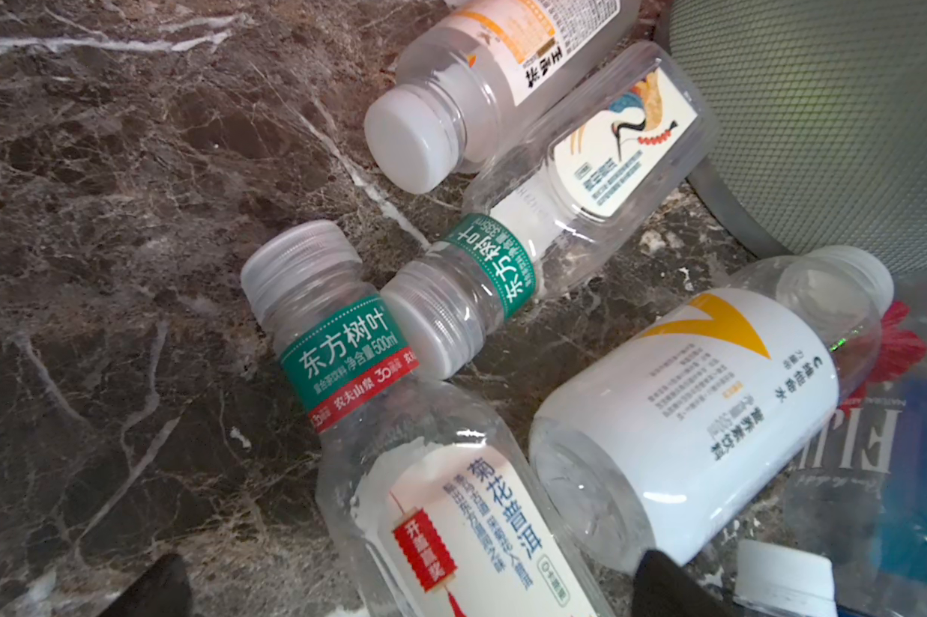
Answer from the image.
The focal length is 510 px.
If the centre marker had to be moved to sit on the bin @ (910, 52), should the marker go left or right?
right

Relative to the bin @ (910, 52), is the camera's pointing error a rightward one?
no

